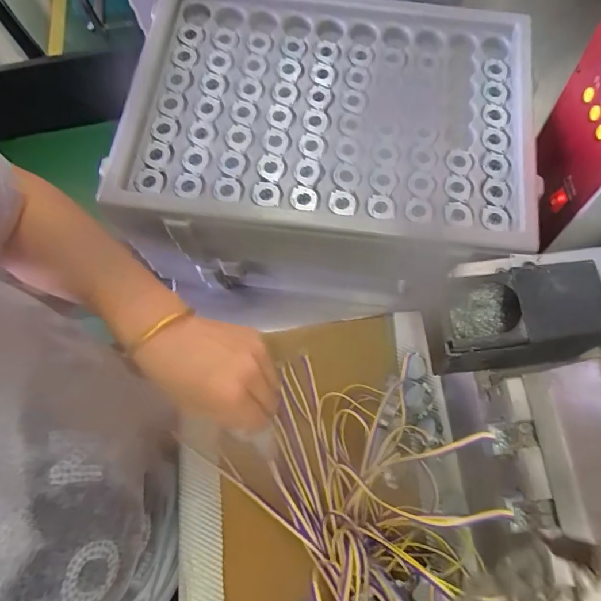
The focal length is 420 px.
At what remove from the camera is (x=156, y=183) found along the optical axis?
1.401 feet

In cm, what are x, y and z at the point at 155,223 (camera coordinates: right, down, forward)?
(-12.7, -6.8, 41.7)

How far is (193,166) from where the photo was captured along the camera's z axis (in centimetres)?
42.7

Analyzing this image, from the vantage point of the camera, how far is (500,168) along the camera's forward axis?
40.2 cm

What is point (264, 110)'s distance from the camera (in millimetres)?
446

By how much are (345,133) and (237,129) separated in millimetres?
106

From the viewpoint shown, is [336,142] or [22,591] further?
[336,142]

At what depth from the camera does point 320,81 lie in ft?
1.50

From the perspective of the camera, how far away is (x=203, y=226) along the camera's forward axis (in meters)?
0.41

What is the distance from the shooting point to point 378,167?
0.41 metres

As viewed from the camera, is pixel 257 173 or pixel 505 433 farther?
pixel 257 173

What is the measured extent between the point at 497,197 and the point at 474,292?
0.491 feet

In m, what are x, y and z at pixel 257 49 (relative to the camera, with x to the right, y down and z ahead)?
(-0.040, -0.264, 0.482)

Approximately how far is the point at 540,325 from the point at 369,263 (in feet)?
0.63

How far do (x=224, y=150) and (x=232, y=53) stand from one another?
122 mm

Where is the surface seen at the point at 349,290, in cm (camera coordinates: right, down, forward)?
(6.4, -1.1, 50.7)

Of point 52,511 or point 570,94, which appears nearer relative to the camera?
point 52,511

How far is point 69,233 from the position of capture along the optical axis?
13.98 inches

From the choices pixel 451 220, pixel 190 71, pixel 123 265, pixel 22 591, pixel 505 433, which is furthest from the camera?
pixel 190 71

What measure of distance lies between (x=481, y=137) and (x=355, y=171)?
134 millimetres

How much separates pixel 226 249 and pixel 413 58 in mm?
291

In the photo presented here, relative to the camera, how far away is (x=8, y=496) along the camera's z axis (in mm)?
211

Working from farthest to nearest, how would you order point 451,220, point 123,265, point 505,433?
1. point 451,220
2. point 123,265
3. point 505,433
